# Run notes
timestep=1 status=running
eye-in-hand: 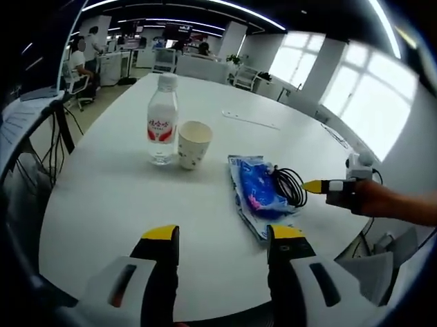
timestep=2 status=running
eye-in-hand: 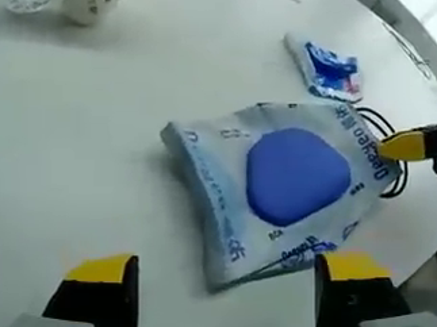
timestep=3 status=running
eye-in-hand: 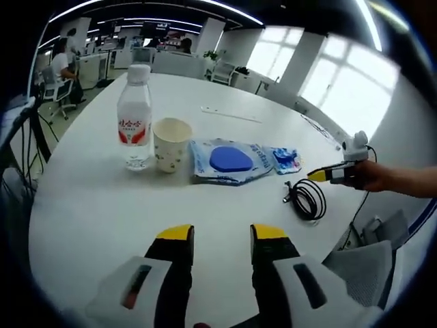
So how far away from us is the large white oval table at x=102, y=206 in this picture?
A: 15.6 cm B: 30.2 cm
A
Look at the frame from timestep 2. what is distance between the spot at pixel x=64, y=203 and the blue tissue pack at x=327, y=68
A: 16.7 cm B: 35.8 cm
B
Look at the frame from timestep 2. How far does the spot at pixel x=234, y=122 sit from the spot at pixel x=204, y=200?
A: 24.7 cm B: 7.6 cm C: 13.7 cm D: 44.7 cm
B
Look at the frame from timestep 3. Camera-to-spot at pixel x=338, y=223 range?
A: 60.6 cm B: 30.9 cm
B
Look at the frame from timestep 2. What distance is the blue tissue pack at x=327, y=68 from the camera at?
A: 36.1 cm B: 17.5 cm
A
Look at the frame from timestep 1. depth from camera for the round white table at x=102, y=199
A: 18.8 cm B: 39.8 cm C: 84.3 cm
A
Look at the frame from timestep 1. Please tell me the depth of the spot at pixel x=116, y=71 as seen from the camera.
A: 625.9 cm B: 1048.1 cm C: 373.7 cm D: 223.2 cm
D
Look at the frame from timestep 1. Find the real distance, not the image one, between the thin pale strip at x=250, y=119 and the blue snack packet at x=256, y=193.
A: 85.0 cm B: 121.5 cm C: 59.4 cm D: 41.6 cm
D
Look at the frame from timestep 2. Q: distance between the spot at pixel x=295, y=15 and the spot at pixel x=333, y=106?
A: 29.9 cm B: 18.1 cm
A
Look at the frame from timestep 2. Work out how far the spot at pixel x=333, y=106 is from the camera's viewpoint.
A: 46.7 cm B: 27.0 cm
B
